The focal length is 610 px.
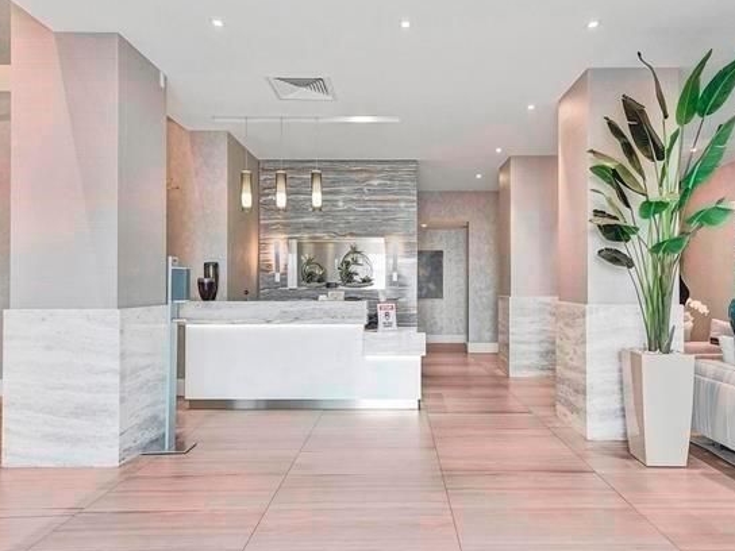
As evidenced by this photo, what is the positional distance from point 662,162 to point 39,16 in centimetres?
458

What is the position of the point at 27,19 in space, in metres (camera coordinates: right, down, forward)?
(-2.45, -1.85, 4.50)

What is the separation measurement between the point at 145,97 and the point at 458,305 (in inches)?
329

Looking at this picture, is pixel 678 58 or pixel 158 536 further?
pixel 678 58

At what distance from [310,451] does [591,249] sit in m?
2.79

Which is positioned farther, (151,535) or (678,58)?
(678,58)

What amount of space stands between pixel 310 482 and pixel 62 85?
3.28 meters

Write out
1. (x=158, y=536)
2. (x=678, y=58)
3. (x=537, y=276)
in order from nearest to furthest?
1. (x=158, y=536)
2. (x=678, y=58)
3. (x=537, y=276)

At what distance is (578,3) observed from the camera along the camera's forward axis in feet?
12.4

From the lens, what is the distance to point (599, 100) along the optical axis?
16.1ft

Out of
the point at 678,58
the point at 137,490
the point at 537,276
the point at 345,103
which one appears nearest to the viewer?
the point at 137,490

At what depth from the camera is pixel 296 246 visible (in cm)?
909

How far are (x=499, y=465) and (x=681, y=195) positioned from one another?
2342 millimetres

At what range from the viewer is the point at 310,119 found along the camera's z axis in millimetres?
6630

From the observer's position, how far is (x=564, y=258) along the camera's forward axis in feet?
18.4

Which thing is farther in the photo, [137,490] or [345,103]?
[345,103]

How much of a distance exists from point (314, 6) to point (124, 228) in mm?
2081

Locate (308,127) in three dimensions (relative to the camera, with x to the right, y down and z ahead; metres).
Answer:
(-0.67, -1.71, 7.03)

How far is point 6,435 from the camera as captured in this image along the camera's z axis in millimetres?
4393

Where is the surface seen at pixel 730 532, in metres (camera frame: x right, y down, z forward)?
(1.87, 1.33, 3.06)

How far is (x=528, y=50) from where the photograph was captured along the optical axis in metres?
4.56

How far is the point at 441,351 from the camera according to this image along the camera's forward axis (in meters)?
11.5

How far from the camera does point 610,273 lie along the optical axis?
4.90 meters
